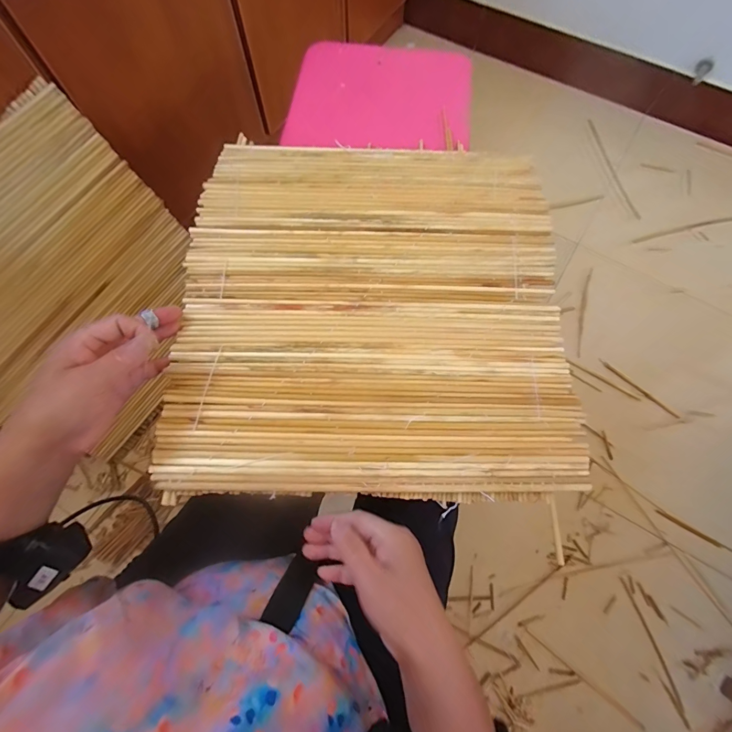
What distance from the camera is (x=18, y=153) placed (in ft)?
1.74

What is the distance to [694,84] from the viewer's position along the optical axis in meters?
1.01

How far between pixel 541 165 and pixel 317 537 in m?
1.13

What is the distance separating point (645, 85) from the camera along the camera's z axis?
1.08m

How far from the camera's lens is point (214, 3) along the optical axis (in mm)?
679

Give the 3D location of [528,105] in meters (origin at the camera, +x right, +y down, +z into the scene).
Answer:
(0.482, -0.771, 1.123)

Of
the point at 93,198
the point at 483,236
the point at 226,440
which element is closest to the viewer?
the point at 226,440

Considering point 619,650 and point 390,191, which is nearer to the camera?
point 390,191

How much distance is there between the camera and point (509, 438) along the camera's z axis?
358 millimetres

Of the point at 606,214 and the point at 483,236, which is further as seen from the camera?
the point at 606,214

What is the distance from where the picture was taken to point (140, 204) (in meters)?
0.66

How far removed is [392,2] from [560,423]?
140.3cm

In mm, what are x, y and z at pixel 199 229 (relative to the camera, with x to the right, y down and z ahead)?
(-193, -158, 440)

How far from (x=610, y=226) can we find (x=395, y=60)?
2.449ft

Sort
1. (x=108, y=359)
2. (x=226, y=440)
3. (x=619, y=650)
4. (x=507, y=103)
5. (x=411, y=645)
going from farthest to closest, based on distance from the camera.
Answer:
(x=507, y=103)
(x=619, y=650)
(x=226, y=440)
(x=108, y=359)
(x=411, y=645)

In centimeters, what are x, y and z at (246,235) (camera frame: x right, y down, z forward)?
(-13.7, -15.0, 43.7)

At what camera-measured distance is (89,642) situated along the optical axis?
245 mm

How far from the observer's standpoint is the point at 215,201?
1.498 ft

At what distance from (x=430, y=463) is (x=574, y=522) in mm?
591

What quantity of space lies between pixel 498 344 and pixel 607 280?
2.555 feet

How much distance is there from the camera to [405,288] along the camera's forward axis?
1.353 feet

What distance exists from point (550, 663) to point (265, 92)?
4.290 ft

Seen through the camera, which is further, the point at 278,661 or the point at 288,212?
the point at 288,212
